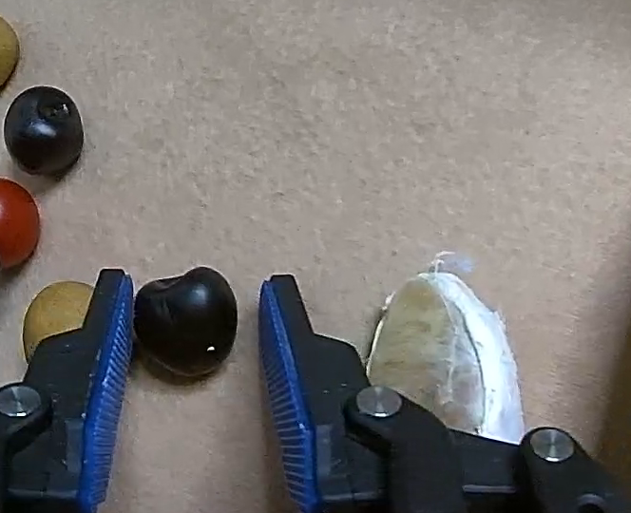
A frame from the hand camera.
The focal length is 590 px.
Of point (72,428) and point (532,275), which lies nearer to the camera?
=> point (72,428)
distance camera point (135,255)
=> 142 millimeters
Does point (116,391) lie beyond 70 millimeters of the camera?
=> yes
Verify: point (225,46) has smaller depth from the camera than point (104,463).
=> no
